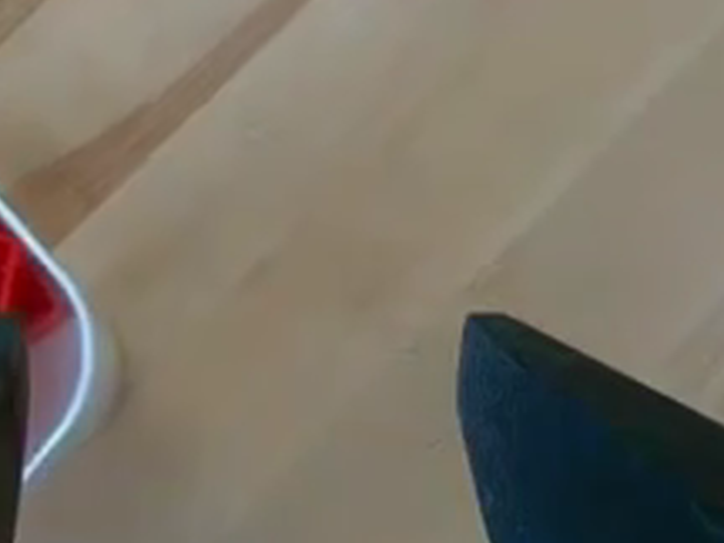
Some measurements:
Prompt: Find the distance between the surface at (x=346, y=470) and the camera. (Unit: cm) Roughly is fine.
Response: Roughly 28 centimeters

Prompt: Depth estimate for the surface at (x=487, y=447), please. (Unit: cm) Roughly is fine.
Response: Roughly 11 centimeters

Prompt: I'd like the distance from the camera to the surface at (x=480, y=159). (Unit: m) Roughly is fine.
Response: Roughly 0.30 meters

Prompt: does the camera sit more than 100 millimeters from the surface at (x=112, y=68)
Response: Yes

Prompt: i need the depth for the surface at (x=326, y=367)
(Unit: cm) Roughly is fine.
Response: Roughly 29 centimeters

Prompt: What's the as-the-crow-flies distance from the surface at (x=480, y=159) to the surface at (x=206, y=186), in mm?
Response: Roughly 74 millimeters

